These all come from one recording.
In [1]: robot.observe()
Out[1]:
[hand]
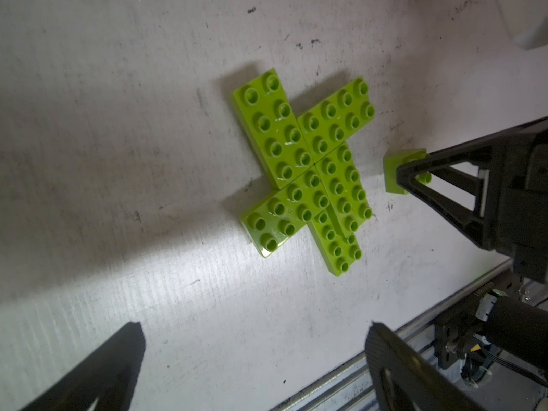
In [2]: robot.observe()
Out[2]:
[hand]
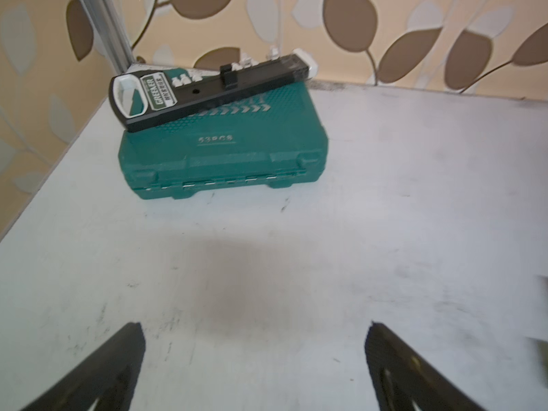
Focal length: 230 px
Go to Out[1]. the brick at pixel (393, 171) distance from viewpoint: 21.2cm
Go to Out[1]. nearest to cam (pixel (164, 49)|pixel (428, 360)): pixel (164, 49)
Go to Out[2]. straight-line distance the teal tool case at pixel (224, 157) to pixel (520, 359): 33.6cm
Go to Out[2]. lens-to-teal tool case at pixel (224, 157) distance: 26.2cm
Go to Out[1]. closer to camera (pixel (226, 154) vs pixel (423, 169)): pixel (226, 154)
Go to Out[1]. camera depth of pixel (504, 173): 14.6cm
